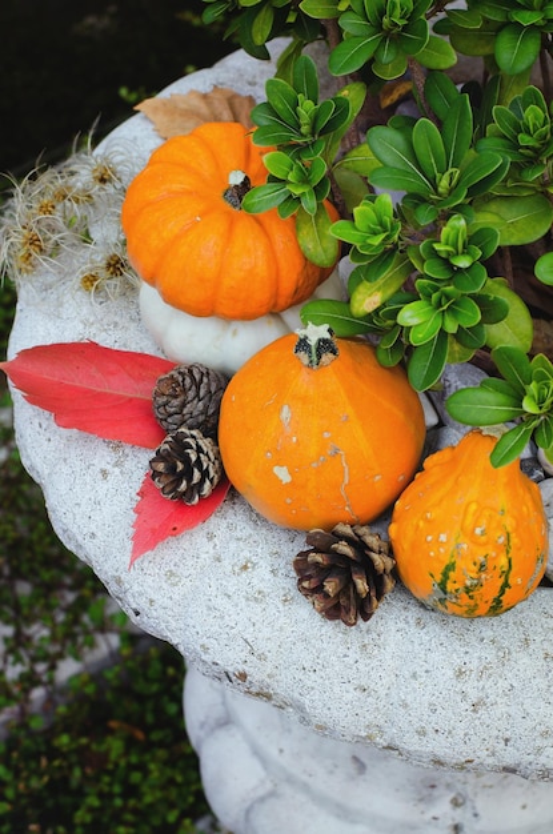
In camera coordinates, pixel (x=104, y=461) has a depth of 76.9 centimetres.
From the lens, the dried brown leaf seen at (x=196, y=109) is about 87.8 centimetres away.
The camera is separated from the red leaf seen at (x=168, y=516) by 73.8 centimetres.
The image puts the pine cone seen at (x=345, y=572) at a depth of 70.6 centimetres.
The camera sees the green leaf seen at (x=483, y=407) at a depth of 66.8 centimetres.
